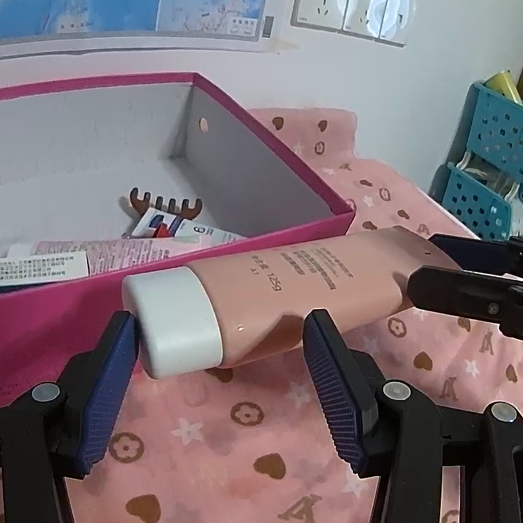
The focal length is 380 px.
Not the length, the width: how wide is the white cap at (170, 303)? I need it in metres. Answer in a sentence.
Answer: Side to side, the width of the white cap at (170, 303) is about 0.023 m.
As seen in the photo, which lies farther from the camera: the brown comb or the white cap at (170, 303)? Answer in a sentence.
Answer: Of the brown comb and the white cap at (170, 303), the camera is farther from the brown comb.
